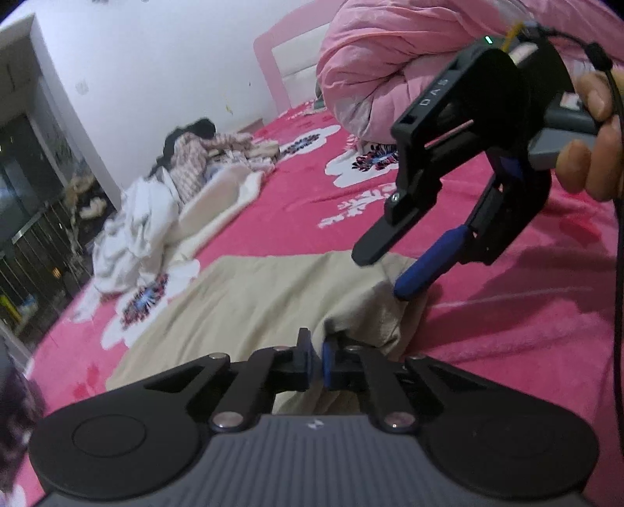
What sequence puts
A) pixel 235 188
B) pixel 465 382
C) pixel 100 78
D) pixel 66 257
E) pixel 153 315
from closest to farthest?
1. pixel 465 382
2. pixel 153 315
3. pixel 235 188
4. pixel 100 78
5. pixel 66 257

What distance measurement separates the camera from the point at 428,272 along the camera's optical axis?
0.157 metres

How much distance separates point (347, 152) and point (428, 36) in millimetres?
291

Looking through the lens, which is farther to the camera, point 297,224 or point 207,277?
point 297,224

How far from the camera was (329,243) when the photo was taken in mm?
327

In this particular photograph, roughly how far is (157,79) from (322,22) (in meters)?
1.154

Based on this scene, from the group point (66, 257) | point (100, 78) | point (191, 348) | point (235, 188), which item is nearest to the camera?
point (191, 348)

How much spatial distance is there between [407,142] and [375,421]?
11.5 centimetres

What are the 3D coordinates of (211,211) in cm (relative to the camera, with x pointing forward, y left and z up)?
(52.1, 19.6, 10.9)

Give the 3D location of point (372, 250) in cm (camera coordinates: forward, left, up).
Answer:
(14.6, -2.9, 0.9)

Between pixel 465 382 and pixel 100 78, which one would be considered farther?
pixel 100 78

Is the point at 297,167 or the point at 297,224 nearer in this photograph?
the point at 297,224

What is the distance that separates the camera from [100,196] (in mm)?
1662

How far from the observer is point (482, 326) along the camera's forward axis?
181 mm

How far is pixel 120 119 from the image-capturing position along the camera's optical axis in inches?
54.65

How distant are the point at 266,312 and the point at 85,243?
89.92 inches

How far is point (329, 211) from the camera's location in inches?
15.38

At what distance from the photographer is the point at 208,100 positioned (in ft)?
5.363

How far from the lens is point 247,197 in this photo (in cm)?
55.9

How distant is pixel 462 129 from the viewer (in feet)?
0.420

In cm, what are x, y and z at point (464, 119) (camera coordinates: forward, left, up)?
(11.7, -7.4, 7.4)

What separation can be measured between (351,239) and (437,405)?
26.0 centimetres

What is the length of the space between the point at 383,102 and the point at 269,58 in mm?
1270
